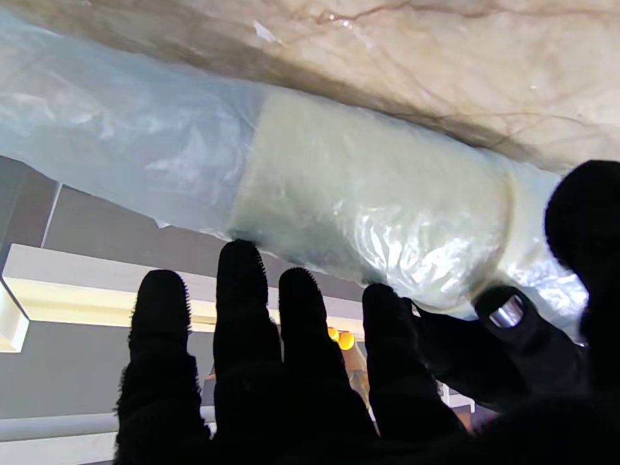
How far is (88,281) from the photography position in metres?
0.386

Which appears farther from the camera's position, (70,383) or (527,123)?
(70,383)

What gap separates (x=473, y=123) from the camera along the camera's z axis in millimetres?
161

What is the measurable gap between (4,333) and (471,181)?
1.368 ft

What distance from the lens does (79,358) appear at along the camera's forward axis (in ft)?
1.219

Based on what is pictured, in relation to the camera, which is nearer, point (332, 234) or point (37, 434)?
point (332, 234)

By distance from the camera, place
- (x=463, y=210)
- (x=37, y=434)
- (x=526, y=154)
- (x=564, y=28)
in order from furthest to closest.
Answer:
(x=37, y=434)
(x=526, y=154)
(x=463, y=210)
(x=564, y=28)

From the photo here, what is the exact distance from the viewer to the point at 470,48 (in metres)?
0.121

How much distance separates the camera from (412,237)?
5.33 inches

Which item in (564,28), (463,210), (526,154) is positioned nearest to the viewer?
(564,28)

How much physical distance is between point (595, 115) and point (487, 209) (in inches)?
2.54

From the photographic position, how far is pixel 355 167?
131 millimetres

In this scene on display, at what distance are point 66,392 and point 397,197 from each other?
0.399 metres

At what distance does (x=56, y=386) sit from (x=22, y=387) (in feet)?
0.089

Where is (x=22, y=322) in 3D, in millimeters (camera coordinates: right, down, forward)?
(-276, 87, 347)

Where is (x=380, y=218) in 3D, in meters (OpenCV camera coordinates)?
(0.027, -0.005, 0.133)

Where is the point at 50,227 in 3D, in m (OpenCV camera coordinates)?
(-0.269, -0.005, 0.374)

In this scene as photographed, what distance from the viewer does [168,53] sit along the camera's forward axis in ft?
0.493

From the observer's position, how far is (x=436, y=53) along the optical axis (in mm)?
126

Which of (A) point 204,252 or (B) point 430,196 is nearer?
(B) point 430,196

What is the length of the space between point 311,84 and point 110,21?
0.081 meters

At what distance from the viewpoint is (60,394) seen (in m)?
0.357

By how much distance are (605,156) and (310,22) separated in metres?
0.162
